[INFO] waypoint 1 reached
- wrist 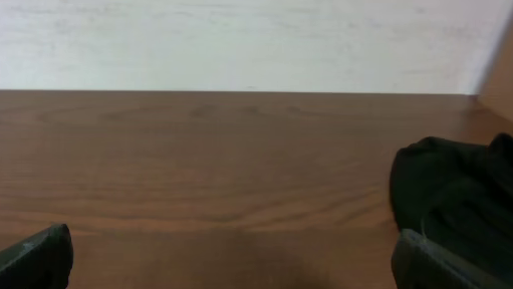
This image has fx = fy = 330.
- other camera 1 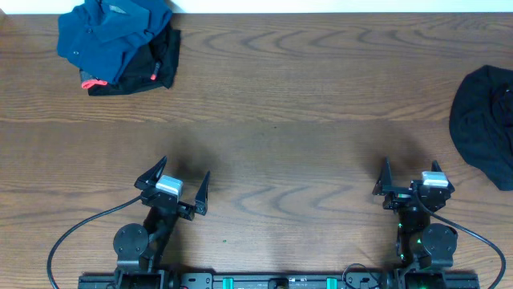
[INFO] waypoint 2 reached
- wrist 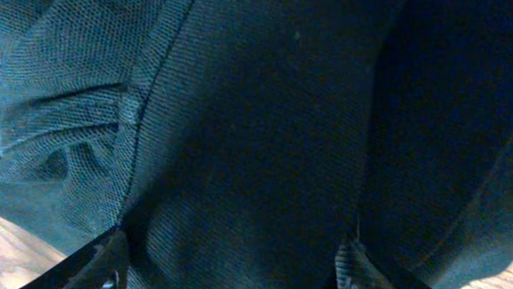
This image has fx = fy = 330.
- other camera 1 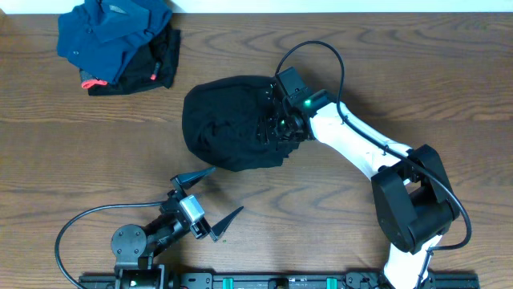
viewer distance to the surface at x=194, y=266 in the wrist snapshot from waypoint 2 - 0.090 m
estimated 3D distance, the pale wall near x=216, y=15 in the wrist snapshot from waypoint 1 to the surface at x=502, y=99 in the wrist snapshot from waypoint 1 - 0.547 m
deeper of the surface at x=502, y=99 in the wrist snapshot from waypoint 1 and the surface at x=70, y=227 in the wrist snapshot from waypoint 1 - the surface at x=502, y=99 in the wrist snapshot from waypoint 1
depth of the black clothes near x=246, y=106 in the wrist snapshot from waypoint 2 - 0.088 m
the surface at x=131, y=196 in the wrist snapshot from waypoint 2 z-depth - 0.091 m
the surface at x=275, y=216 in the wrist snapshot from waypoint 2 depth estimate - 0.090 m
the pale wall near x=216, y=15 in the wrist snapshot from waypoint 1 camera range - 0.539 m
